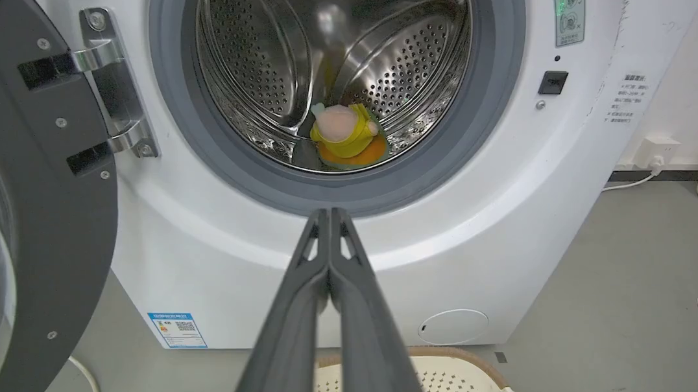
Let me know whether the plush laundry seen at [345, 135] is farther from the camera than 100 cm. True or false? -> False
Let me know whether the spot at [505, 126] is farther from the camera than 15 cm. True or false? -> True
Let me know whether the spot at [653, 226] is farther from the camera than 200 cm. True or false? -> False
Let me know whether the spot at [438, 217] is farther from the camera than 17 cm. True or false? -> True
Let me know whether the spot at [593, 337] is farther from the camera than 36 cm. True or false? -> True
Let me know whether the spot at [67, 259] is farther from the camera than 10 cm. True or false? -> True
